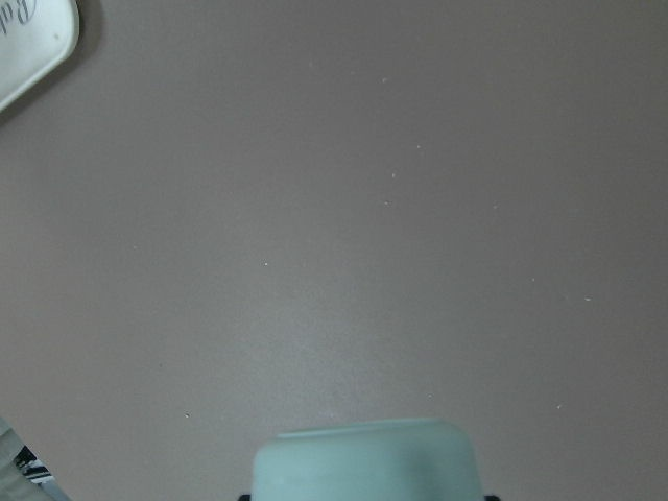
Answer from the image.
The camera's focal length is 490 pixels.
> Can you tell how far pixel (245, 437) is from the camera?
46.4 cm
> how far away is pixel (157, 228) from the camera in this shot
38.4 cm
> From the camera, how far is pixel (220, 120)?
33.3 cm
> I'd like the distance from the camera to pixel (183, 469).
50.7 cm
